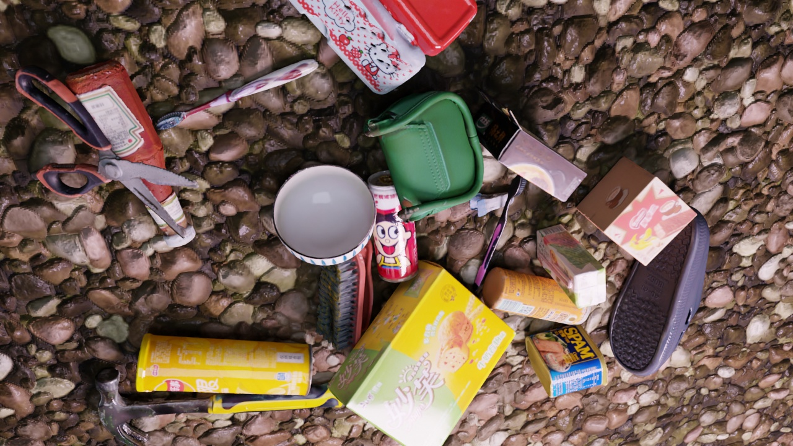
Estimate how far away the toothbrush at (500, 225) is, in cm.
75.3
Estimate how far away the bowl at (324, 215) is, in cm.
66.3
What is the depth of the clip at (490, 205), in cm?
73.6
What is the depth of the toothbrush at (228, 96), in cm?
61.5
